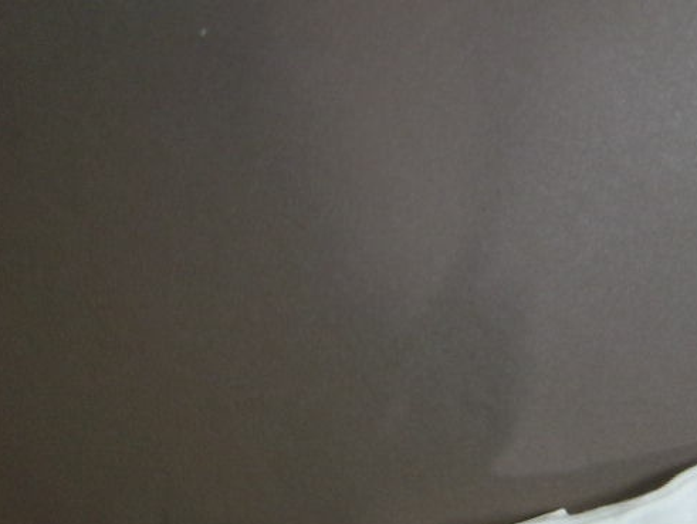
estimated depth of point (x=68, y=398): 149 mm
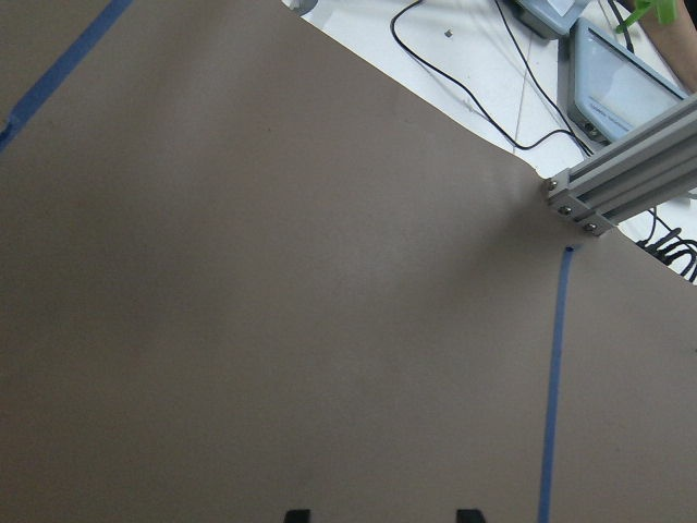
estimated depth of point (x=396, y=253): 386 mm
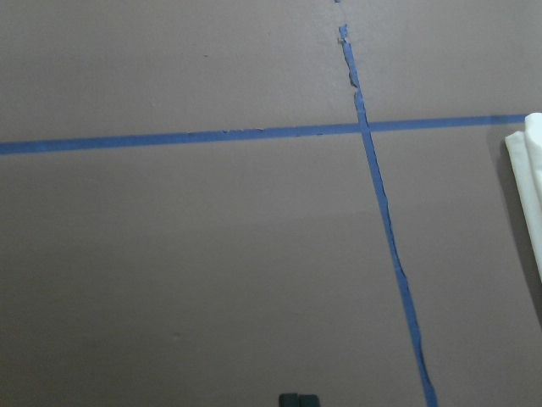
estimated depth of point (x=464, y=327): 354 mm
